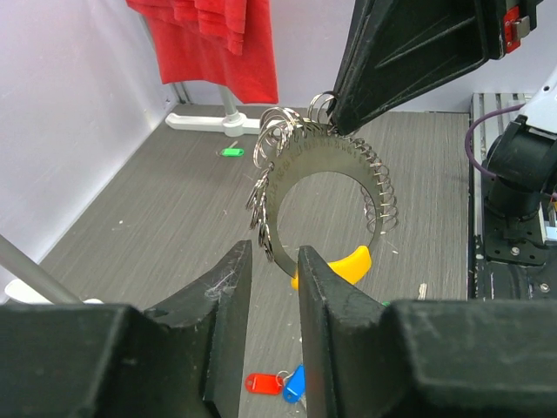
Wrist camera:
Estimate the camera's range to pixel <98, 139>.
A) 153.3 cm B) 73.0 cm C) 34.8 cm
B
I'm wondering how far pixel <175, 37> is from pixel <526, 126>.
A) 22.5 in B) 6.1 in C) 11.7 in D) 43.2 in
A
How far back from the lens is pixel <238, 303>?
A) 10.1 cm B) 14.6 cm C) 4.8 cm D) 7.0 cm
A
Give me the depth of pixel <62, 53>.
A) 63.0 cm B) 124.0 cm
A
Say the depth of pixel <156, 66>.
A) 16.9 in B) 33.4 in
B
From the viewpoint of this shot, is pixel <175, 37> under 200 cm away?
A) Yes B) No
A
